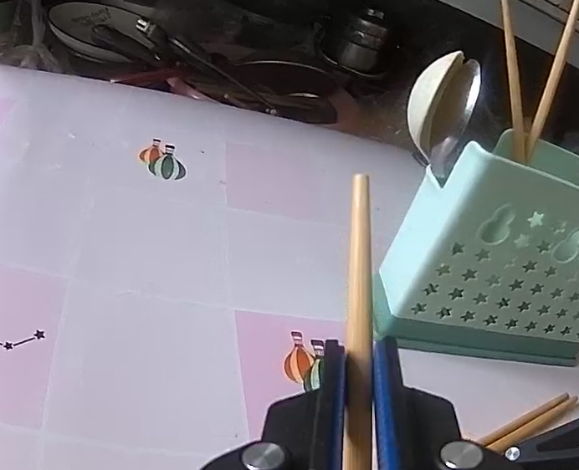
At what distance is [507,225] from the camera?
0.268 m

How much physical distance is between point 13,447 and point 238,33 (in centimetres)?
70.5

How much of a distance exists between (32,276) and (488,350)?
29.8cm

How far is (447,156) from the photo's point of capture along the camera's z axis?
272mm

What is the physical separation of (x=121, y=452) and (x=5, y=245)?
14.7 cm

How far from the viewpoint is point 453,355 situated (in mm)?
328

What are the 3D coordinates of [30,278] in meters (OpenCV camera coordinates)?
(-0.147, 0.024, 0.264)

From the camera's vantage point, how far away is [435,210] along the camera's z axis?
0.922ft

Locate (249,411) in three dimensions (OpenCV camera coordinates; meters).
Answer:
(-0.021, 0.089, 0.249)

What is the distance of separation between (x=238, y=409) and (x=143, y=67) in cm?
44.6

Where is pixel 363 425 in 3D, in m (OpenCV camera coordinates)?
(0.017, 0.046, 0.117)

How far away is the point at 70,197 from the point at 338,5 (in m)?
0.704

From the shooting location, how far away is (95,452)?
202 millimetres

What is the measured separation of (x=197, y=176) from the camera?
39.9 centimetres

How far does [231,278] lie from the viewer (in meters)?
0.323

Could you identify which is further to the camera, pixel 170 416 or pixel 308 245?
pixel 308 245

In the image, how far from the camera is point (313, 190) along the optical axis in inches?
17.28

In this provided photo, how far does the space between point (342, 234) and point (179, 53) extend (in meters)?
0.286

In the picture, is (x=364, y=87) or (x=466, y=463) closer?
(x=466, y=463)

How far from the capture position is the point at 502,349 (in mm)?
337

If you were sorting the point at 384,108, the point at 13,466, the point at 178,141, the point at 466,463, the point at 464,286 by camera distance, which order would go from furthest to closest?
the point at 384,108 > the point at 178,141 > the point at 464,286 > the point at 13,466 > the point at 466,463

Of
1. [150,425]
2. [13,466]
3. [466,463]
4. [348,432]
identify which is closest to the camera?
[466,463]

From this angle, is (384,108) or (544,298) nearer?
(544,298)
